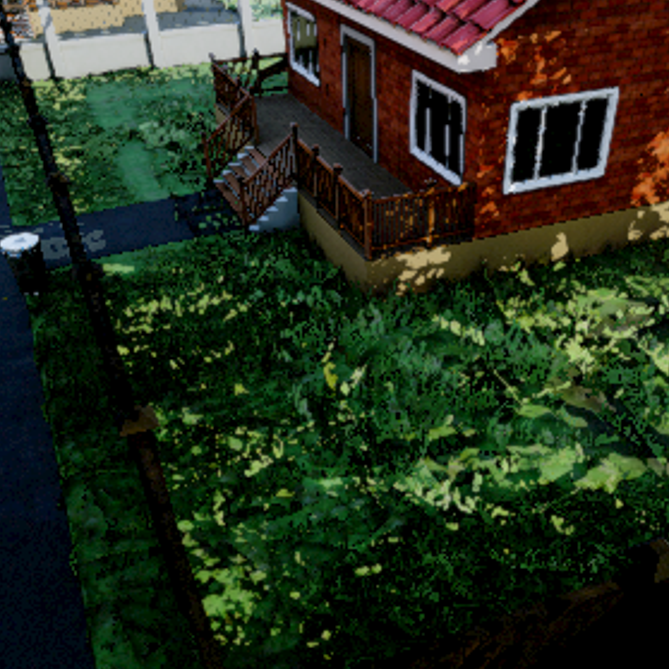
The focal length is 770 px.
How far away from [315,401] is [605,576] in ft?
15.9

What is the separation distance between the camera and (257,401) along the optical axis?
1111cm

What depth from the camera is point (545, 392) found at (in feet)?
35.7

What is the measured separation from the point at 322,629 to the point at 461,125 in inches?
351

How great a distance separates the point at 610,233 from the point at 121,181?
1099 cm

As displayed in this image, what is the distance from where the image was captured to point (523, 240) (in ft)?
46.1

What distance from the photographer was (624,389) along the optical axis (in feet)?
35.6

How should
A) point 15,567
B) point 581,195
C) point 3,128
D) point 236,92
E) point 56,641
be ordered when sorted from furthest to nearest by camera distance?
point 3,128 → point 236,92 → point 581,195 → point 15,567 → point 56,641

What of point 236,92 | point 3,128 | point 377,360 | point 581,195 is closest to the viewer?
point 377,360

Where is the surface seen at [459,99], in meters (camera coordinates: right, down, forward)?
(2.04, -3.59, 13.23)

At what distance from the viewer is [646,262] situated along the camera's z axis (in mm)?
14424

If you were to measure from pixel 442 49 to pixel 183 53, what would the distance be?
1823 centimetres

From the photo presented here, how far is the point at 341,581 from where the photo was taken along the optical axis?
26.0 feet

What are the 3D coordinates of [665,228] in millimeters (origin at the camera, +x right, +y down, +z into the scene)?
(6391, -1905, 15135)

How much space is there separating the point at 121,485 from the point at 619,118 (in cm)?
1005

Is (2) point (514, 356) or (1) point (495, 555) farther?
(2) point (514, 356)

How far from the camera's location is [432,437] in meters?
10.2

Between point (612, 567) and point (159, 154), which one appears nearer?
point (612, 567)

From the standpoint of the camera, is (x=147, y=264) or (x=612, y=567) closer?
(x=612, y=567)

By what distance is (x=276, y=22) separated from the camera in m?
29.1

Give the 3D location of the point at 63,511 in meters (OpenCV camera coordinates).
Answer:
(-3.34, 2.24, 9.44)

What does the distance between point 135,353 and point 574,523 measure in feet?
24.1

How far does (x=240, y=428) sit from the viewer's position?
10570 millimetres
